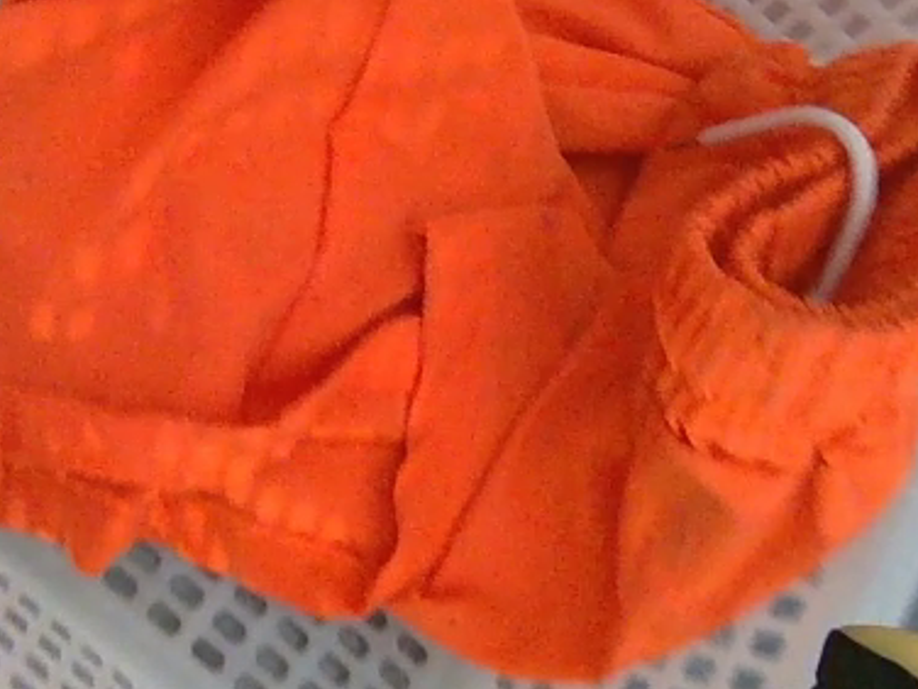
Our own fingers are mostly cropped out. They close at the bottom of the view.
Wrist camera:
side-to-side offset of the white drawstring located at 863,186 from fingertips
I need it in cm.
Close to 12.4 cm to the right.
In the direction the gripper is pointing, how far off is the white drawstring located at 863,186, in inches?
It's 5.9 in.
